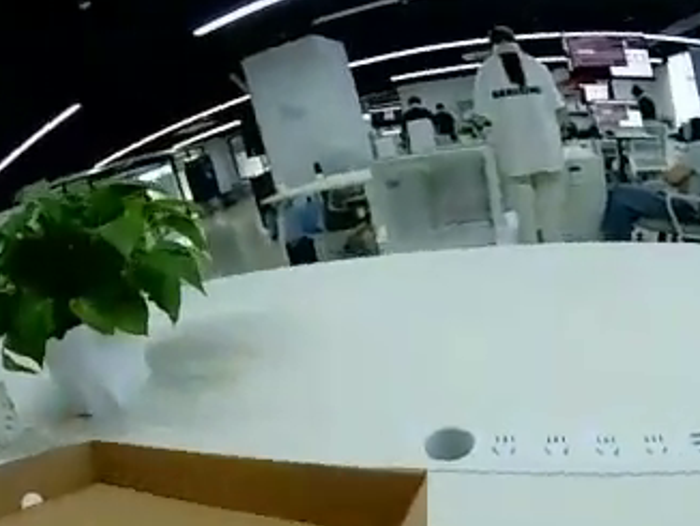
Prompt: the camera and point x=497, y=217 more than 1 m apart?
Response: yes

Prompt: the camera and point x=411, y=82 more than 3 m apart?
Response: yes

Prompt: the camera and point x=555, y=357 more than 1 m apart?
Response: no

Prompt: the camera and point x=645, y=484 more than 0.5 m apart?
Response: no

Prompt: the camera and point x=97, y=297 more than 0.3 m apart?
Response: yes

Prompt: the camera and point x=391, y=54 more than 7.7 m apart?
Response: no

